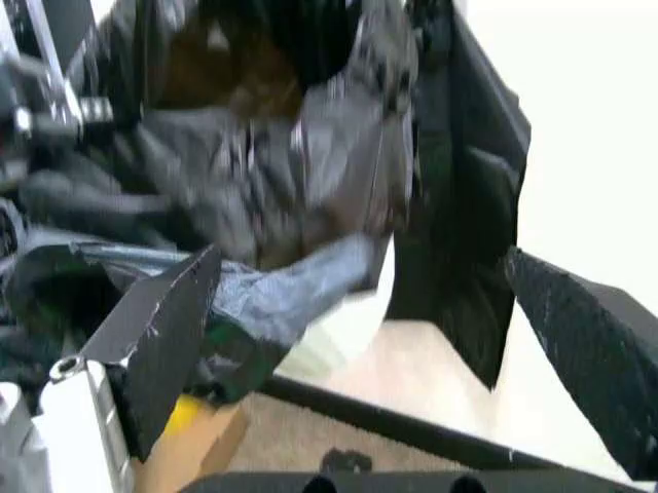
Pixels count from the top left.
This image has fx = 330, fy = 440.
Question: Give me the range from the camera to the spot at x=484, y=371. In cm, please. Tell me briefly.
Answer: Roughly 49.3 cm from the viewpoint.

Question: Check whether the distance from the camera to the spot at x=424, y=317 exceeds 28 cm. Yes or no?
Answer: yes

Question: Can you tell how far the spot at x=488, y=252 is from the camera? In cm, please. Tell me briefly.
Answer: 41.9 cm from the camera.

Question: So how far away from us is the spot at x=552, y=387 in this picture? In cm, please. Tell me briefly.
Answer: Estimated at 49.1 cm.

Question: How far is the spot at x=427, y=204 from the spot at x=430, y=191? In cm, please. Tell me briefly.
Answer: Somewhere around 1.6 cm.

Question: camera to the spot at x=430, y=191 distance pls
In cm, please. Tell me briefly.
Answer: Roughly 44.6 cm from the viewpoint.

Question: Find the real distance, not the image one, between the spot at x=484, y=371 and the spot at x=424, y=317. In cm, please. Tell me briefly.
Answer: Straight line: 10.4 cm.

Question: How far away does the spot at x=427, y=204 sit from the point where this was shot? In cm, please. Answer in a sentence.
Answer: That's 45.5 cm.

